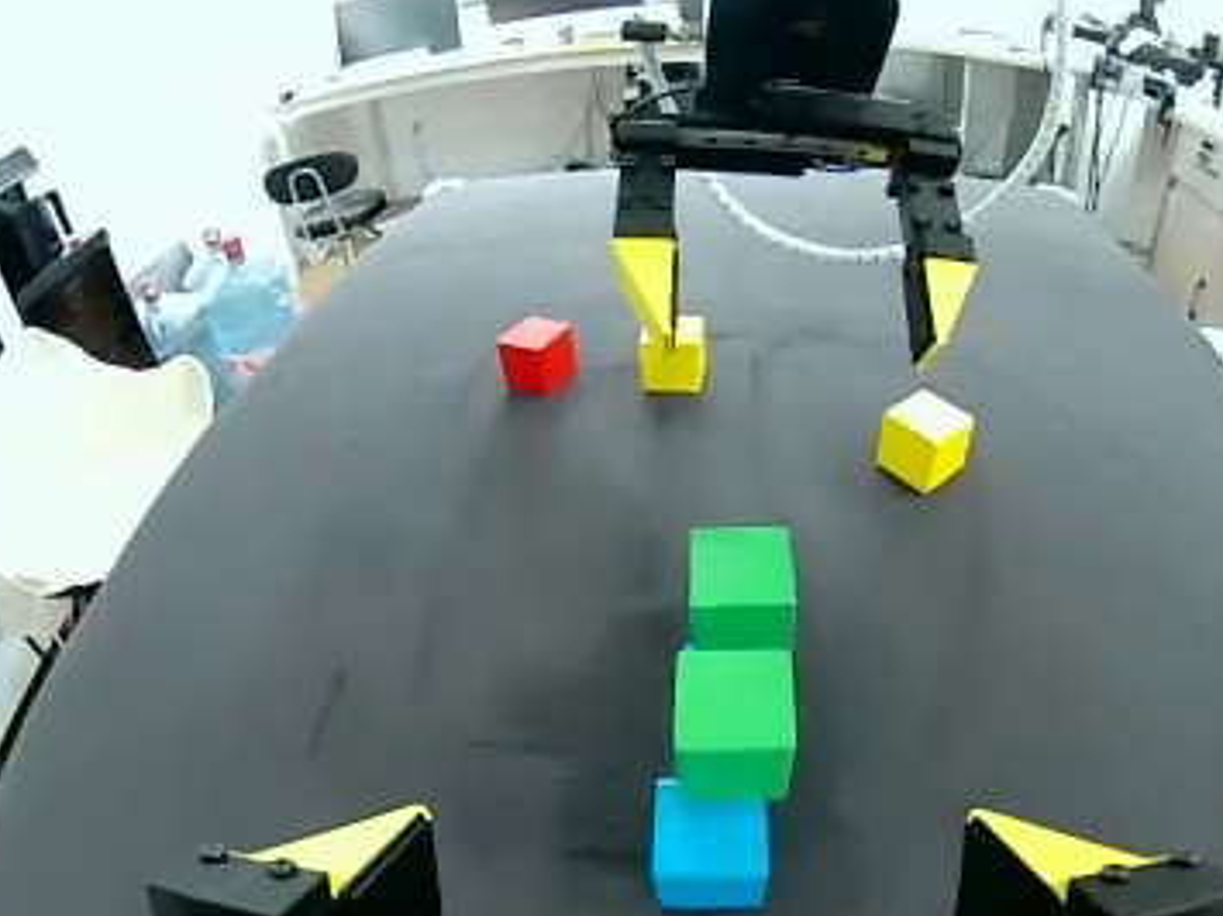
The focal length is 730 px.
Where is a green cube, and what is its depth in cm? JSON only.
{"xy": [735, 697], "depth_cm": 18.5}
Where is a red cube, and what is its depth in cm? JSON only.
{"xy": [535, 349], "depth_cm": 36.4}
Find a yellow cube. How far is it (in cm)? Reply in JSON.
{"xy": [925, 435], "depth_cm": 30.1}
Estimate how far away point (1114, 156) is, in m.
1.87
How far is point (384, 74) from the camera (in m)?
2.11
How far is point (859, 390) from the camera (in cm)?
37.8
